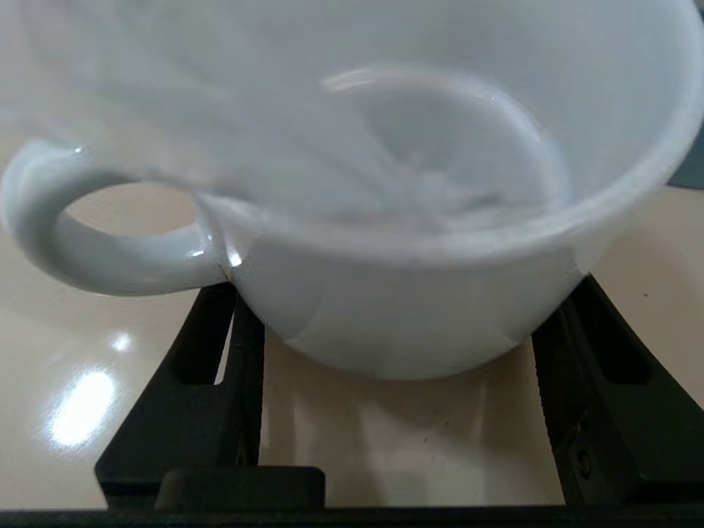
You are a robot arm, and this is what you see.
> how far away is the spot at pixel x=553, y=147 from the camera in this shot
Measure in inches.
Roughly 5.1 in from the viewpoint.
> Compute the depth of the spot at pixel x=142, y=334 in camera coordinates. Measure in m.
Its depth is about 0.125 m.
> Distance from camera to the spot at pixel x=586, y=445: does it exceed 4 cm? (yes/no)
yes
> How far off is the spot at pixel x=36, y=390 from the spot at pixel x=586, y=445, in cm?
About 12.5 cm apart.
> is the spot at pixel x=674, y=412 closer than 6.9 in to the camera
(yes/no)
yes
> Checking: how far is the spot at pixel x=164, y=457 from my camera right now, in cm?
I'd say 7.3 cm.
